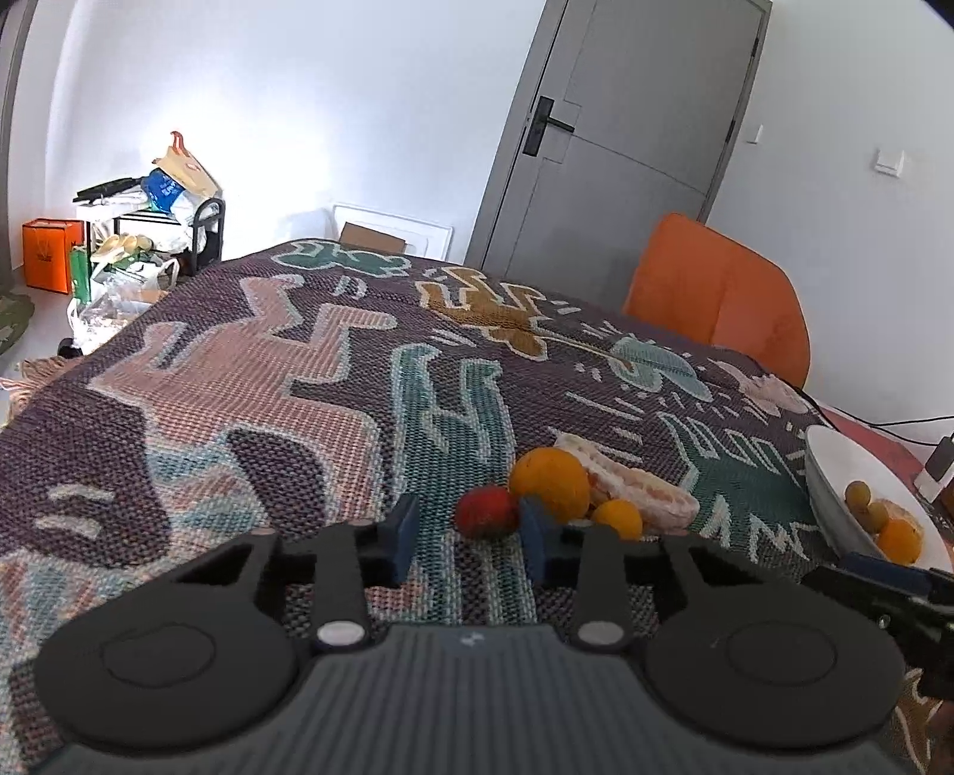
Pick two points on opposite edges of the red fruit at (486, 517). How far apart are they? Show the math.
Real size: about 2.0 cm
Edge pixels: (486, 486), (486, 539)
Size in pixels = 539 - 486 = 53 px
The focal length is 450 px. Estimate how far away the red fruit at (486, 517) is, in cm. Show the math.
Depth = focal length * real size / size in pixels = 450 * 2.0 / 53 = 17.0 cm
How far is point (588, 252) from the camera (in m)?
1.612
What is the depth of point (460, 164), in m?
1.425
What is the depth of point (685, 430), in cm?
29.0
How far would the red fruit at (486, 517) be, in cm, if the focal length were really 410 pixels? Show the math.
Depth = focal length * real size / size in pixels = 410 * 2.0 / 53 = 15.5 cm
